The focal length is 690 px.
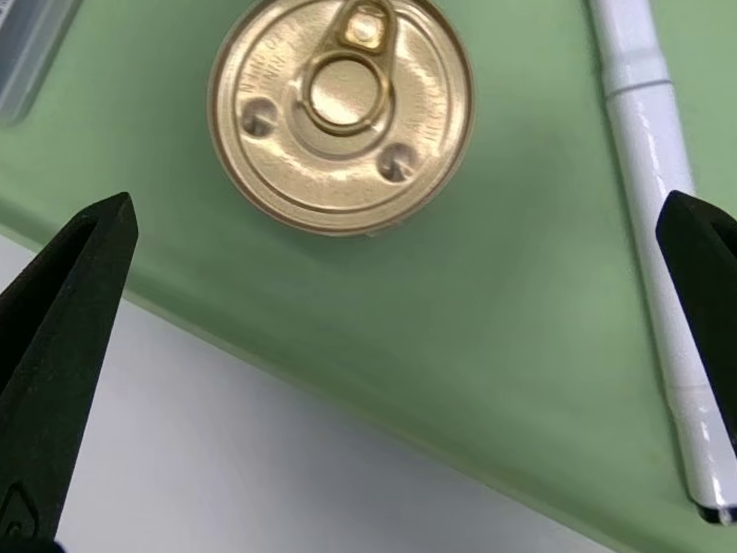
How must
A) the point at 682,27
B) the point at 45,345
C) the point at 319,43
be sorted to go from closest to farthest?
the point at 45,345 → the point at 319,43 → the point at 682,27

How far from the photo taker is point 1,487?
7.1 centimetres

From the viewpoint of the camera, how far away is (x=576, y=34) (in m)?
0.20

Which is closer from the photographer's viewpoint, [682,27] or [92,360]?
[92,360]

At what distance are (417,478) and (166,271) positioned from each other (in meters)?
0.10

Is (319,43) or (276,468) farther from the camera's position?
(276,468)

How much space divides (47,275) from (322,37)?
98 mm

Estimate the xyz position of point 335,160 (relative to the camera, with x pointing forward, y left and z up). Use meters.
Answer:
(0.167, 0.008, 0.029)

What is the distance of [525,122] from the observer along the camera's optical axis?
0.20 meters

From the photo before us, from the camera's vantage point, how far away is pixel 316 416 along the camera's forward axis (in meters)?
0.21

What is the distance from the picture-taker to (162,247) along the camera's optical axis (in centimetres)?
20.7

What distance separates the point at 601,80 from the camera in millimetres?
197

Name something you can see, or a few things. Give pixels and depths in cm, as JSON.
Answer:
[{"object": "pen", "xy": [652, 166], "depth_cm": 18.4}, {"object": "can", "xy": [341, 100], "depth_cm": 16.7}]

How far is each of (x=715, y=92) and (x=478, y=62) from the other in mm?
67

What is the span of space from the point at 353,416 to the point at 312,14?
0.11m

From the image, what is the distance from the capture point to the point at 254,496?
208 mm

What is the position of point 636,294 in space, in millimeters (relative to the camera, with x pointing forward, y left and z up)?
(197, -75, -5)

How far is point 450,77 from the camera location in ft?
0.54
